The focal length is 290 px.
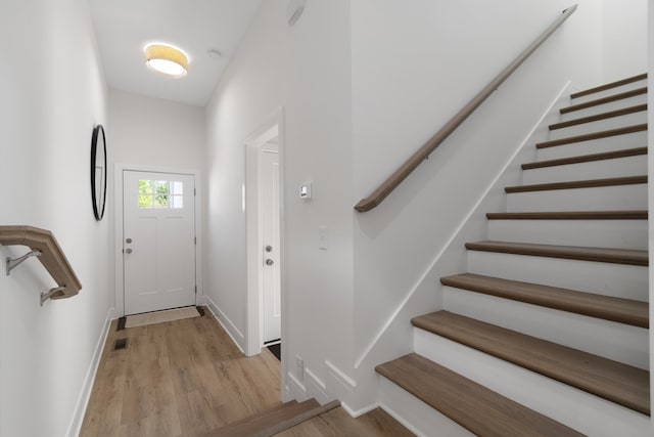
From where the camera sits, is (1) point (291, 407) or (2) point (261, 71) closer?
(1) point (291, 407)

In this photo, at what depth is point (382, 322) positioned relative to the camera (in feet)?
4.80

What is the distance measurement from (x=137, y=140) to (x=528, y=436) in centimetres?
482

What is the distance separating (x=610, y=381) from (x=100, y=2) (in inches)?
153

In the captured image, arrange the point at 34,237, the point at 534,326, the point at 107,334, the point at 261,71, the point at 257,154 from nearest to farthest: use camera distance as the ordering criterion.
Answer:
the point at 34,237, the point at 534,326, the point at 261,71, the point at 257,154, the point at 107,334

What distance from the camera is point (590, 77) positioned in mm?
2951

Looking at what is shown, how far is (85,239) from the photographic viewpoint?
2283mm

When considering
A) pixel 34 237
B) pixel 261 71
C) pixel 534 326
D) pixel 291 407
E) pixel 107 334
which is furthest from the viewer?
pixel 107 334

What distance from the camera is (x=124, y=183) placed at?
12.9ft

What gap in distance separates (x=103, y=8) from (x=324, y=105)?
2352 mm

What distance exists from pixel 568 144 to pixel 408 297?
1.78 m

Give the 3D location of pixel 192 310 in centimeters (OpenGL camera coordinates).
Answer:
(-195, -133, -420)

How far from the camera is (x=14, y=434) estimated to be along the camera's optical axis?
0.97 meters

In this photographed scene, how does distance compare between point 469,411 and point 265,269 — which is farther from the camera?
point 265,269

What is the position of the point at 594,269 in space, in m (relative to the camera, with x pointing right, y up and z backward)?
(1.21, -0.23, -1.31)

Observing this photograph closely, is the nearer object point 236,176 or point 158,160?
point 236,176

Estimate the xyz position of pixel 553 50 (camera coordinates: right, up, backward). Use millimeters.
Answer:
(1926, 1426, -2465)

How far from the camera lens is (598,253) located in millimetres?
1292

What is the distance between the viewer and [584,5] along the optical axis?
2883 mm

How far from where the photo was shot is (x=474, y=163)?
188cm

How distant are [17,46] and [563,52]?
372 centimetres

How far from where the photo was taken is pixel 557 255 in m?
1.41

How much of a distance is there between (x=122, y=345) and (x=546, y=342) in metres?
3.72
